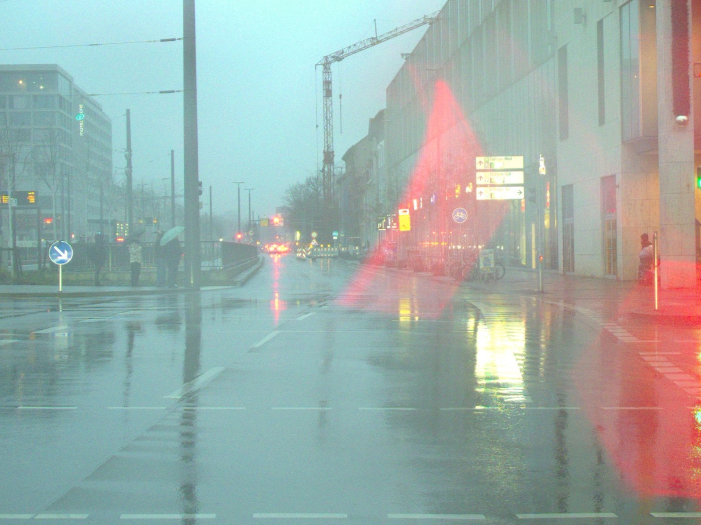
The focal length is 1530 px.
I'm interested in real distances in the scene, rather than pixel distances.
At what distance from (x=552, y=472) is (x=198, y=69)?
20692mm

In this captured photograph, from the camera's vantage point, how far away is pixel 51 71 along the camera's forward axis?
1536 inches

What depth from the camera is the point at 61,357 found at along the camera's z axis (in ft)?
129

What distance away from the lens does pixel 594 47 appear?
5712 cm

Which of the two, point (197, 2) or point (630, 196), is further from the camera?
point (630, 196)

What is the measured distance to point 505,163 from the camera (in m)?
56.4

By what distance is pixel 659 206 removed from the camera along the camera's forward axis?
50.7 m

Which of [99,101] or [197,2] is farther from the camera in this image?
[197,2]

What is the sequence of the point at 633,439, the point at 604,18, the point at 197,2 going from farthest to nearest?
the point at 604,18 > the point at 633,439 > the point at 197,2

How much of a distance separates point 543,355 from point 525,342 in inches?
33.0

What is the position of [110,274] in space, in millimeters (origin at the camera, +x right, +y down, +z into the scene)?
(-7424, 367, 47482)

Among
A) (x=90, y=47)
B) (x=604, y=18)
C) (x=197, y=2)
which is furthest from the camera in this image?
(x=604, y=18)

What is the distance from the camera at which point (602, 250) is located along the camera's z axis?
184 feet

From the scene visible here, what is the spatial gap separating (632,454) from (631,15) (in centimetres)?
1596

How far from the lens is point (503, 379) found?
56.9 m

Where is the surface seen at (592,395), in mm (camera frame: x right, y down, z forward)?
(8861, 4845, 56100)

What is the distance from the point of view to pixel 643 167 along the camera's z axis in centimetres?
5073

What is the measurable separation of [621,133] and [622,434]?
1029 cm

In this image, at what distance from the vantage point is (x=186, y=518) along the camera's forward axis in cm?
815

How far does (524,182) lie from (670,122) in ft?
37.7

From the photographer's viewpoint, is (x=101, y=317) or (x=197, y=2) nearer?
(x=101, y=317)

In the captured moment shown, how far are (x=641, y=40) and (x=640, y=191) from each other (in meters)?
4.97

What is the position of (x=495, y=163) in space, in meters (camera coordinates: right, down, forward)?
(5.39, -3.66, 56.70)
